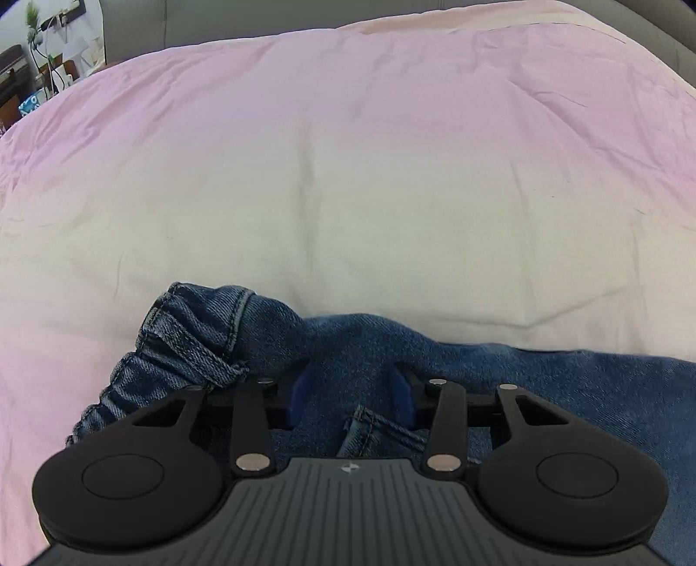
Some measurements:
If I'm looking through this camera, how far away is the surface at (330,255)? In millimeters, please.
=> Close to 179 mm.
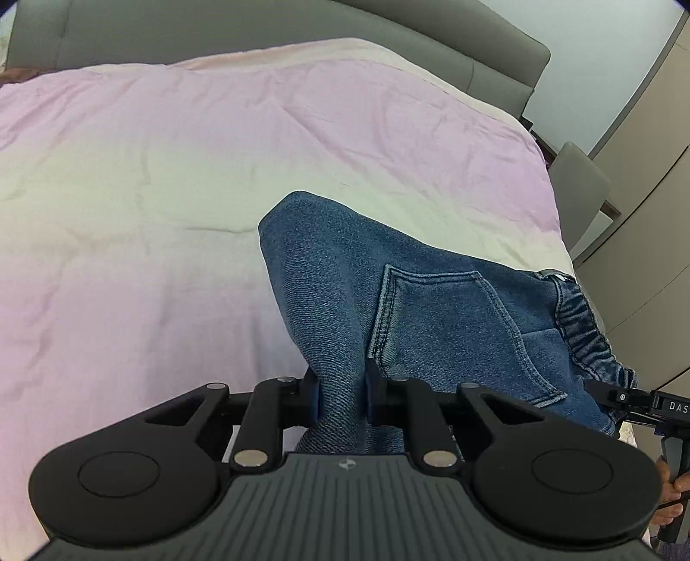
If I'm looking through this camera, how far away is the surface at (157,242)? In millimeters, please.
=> Close to 319 mm.
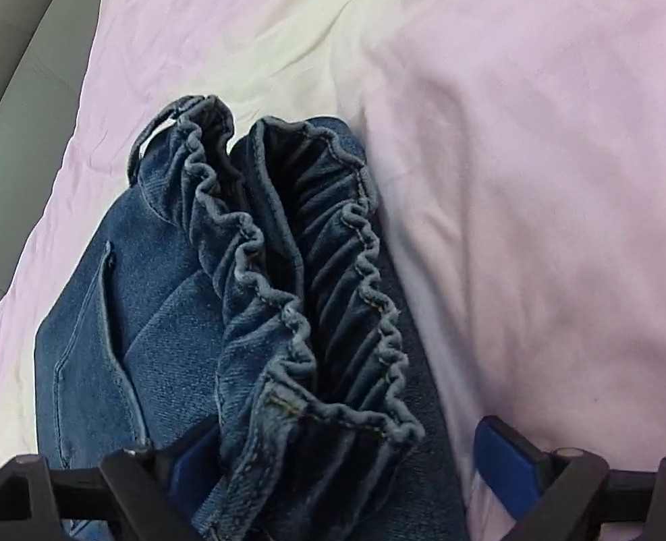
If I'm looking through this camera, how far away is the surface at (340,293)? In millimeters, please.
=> Close to 139 mm.
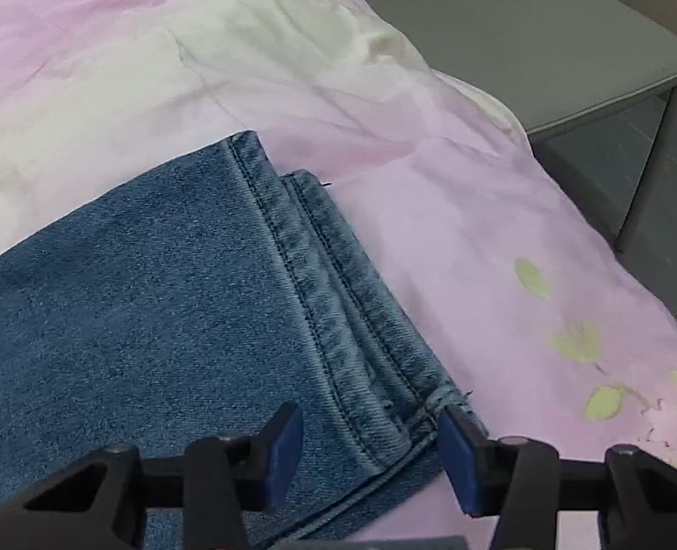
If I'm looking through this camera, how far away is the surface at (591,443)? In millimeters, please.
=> Close to 173 mm.
